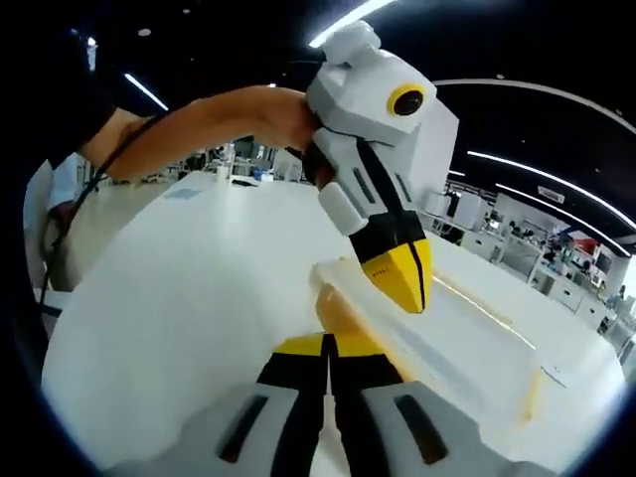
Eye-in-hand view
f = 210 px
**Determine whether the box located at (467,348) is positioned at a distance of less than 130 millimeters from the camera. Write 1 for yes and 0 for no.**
0

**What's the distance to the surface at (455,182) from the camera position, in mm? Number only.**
5071

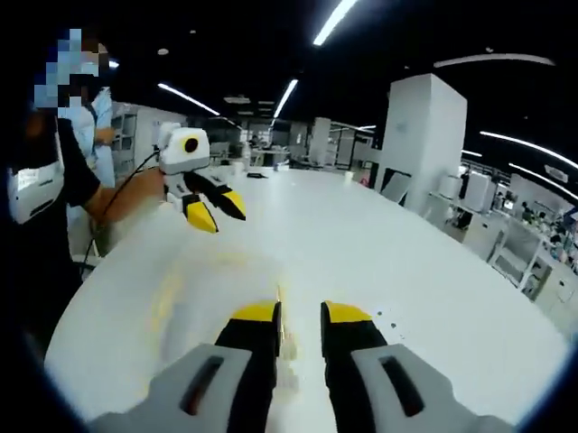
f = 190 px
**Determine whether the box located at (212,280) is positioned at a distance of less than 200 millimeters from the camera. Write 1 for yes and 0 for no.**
0

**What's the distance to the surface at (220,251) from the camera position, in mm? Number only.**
405

